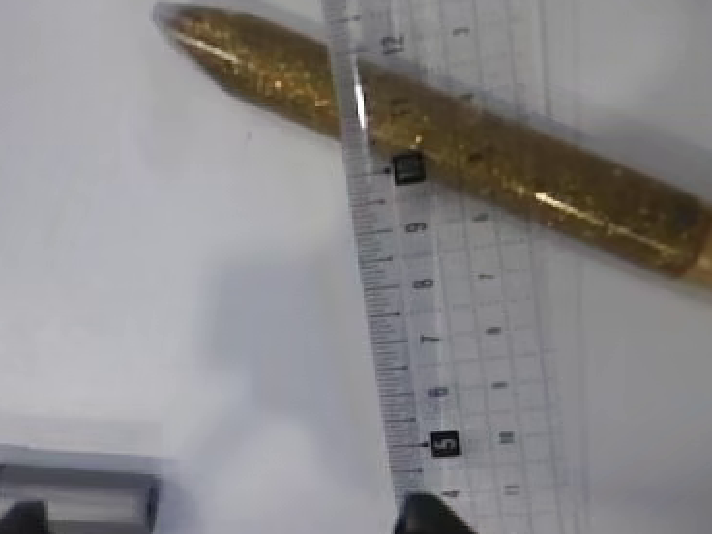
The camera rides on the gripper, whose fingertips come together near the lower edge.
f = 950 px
1. i need the depth for the gold glitter glue pen at pixel <455, 149>
Answer in a sentence.
In camera coordinates, the gold glitter glue pen at pixel <455, 149> has a depth of 0.158 m.
2. Left or right: where is the gold glitter glue pen at pixel <455, 149> relative to the jaws? Answer in a sentence.
The gold glitter glue pen at pixel <455, 149> lies to the gripper's right.
3. To point directly at the gold glitter glue pen at pixel <455, 149>, which way does the arm need to shift in the wrist camera view, upward or downward? Answer in a sentence.
In the wrist camera image, pointing straight at the gold glitter glue pen at pixel <455, 149> requires the gripper to move up.
